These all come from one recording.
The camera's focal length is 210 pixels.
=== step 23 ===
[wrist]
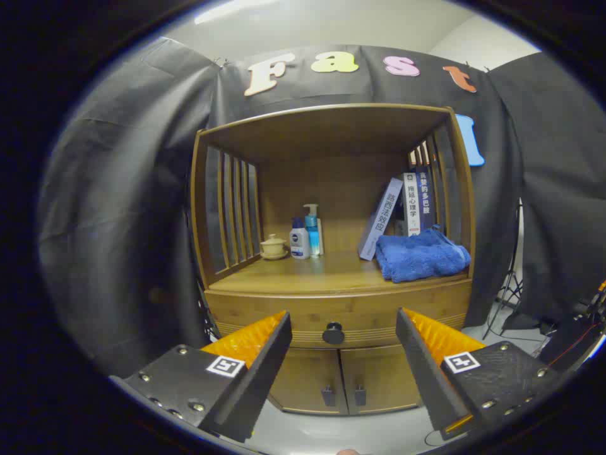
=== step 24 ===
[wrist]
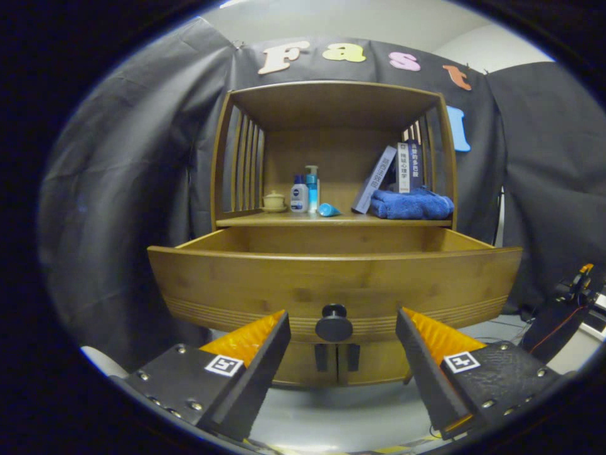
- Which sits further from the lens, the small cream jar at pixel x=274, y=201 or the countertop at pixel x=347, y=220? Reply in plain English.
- The small cream jar, it's more distant.
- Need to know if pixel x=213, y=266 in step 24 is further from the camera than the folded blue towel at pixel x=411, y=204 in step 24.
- No.
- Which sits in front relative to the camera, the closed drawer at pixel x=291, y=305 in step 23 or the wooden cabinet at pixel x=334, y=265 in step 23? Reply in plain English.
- The closed drawer, I think.
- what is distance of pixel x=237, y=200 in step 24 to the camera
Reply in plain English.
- Looks like 570 millimeters.
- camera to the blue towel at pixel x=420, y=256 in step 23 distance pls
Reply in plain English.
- Approximately 304 millimeters.
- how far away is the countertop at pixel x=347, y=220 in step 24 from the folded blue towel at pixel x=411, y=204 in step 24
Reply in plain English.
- About 136 millimeters apart.
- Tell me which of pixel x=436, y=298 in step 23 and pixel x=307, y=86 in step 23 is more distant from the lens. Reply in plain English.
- My answer is pixel x=307, y=86 in step 23.
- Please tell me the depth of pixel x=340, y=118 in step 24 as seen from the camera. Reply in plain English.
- Depth: 589 millimeters.
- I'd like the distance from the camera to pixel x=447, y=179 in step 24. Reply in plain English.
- About 374 millimeters.
